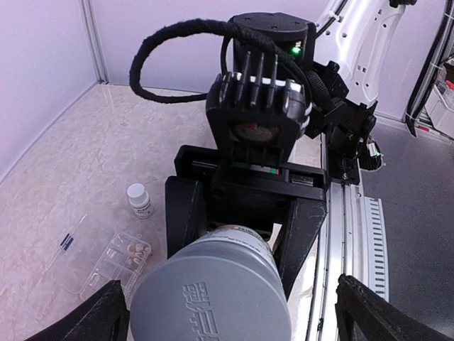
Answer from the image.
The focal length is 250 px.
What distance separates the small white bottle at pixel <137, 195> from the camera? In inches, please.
approximately 14.4 in

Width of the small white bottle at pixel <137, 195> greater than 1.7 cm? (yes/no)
yes

